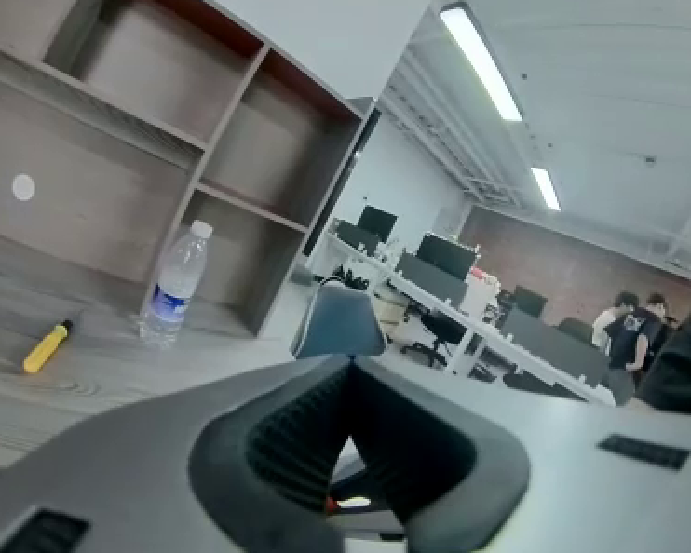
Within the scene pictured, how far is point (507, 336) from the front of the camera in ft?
6.65

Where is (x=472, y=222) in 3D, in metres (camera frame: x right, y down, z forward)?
(2.247, -0.908, 4.652)

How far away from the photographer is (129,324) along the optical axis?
16.81 inches

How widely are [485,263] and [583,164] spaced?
2.24 metres

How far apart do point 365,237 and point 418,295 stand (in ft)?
3.30

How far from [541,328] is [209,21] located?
96.39 inches

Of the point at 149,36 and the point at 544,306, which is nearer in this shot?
the point at 149,36

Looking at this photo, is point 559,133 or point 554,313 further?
point 554,313

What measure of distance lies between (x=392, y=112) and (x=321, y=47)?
3423 millimetres

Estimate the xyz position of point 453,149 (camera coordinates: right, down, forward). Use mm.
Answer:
(1630, -1854, 3743)

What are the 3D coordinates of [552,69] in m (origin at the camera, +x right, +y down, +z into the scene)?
(1.683, -1.582, 1.551)

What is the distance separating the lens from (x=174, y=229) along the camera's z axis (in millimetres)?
431

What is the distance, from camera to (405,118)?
331.4 cm

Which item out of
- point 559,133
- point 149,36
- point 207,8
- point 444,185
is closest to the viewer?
point 207,8

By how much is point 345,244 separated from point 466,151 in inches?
89.39

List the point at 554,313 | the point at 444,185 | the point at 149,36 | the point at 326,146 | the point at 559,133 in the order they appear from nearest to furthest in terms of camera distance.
the point at 149,36
the point at 326,146
the point at 559,133
the point at 554,313
the point at 444,185

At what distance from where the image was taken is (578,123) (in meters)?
1.95

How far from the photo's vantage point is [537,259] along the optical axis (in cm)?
392.0

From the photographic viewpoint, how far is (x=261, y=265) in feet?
2.23

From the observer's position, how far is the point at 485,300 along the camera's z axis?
91.02 inches

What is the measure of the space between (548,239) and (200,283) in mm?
4796

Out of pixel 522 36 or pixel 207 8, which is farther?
pixel 522 36

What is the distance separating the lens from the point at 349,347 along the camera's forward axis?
3.299 feet
